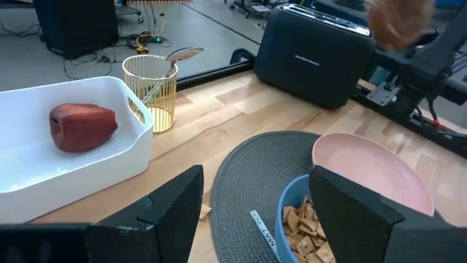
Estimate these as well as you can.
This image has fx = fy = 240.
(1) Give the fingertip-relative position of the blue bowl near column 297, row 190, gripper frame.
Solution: right 63 millimetres, down 105 millimetres, forward 147 millimetres
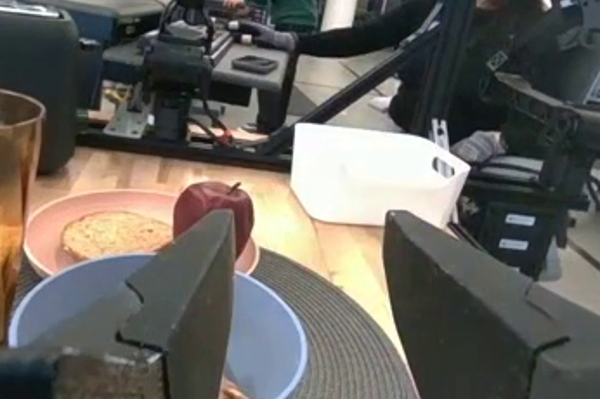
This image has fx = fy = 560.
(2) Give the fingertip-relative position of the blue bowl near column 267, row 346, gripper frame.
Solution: left 6 millimetres, down 171 millimetres, forward 169 millimetres
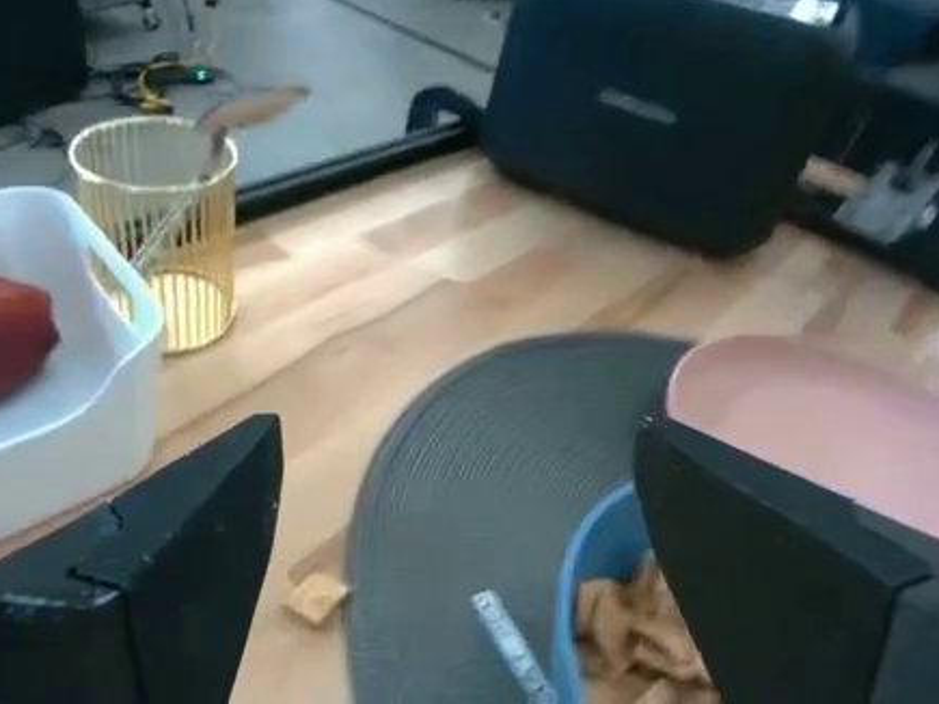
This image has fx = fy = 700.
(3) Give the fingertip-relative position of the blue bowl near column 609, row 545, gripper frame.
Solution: right 68 millimetres, down 110 millimetres, forward 118 millimetres
